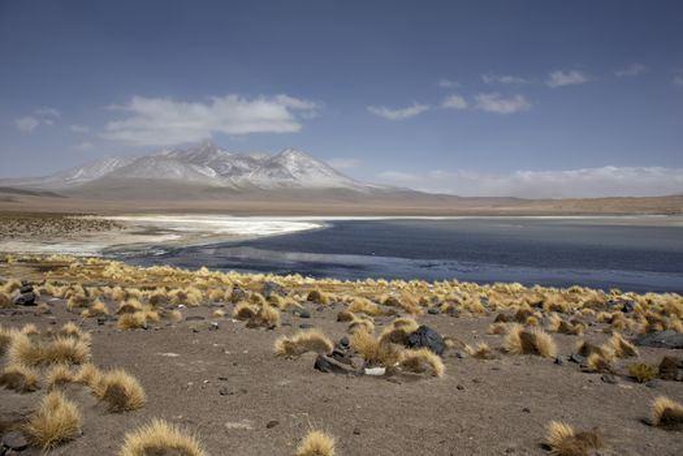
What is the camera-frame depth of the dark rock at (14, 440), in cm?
574.2
